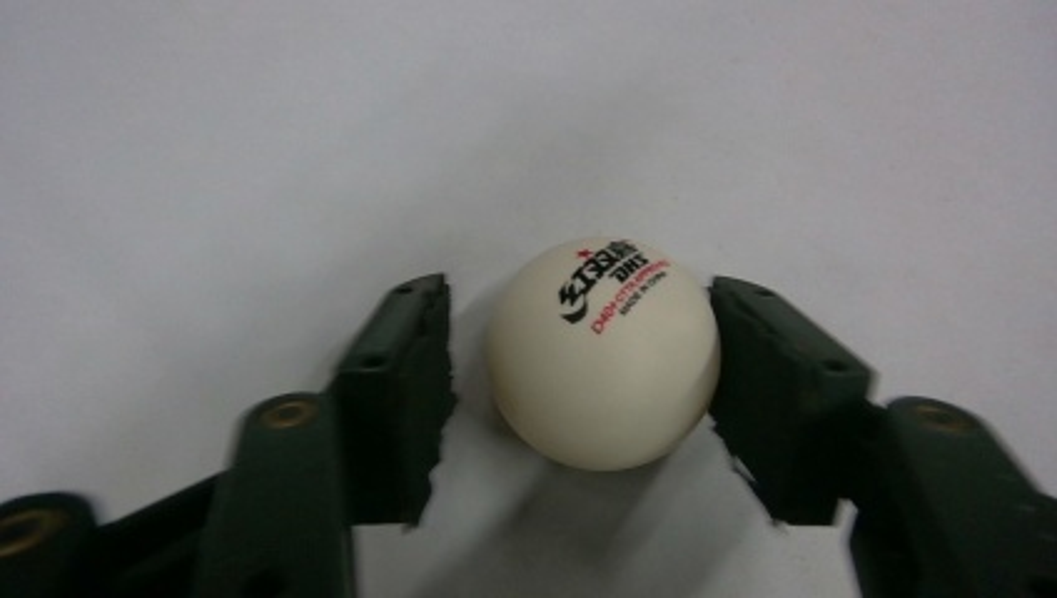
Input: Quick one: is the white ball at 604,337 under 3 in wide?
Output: Yes
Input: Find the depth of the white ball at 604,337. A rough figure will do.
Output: 7 cm
